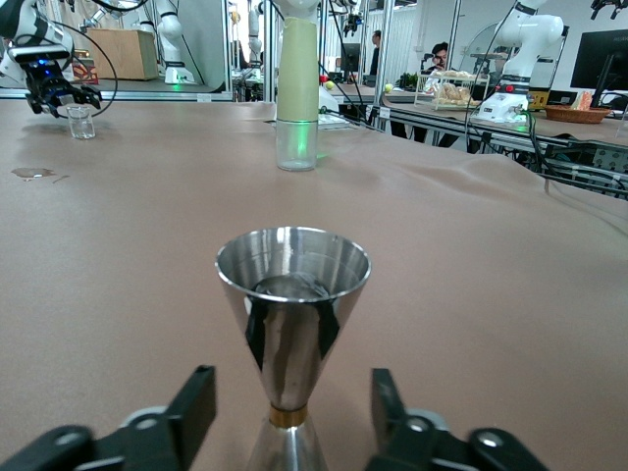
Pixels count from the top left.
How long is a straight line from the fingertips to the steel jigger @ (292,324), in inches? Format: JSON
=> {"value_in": 2.6}
